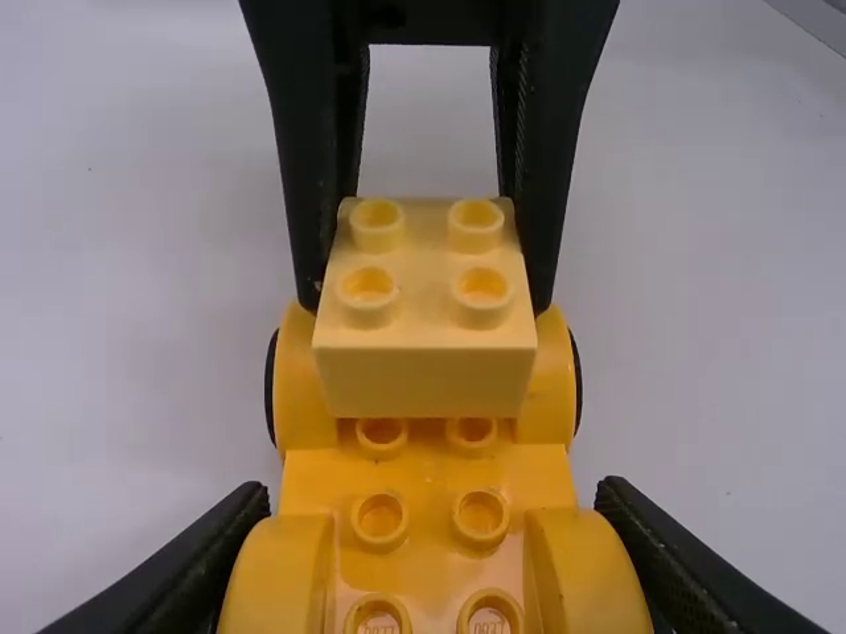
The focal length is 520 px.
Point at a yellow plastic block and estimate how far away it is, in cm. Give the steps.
Location: (424, 329)
Edges: (319, 307), (530, 307)
Apparent size = 530 - 319 = 211 px
True size: about 3.3 cm
Depth = focal length * true size / apparent size = 520 * 3.3 / 211 = 8.1 cm
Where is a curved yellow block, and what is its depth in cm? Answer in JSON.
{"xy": [583, 584], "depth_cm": 6.8}
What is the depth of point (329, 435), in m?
0.092
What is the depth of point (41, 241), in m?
0.161
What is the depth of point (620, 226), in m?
0.176
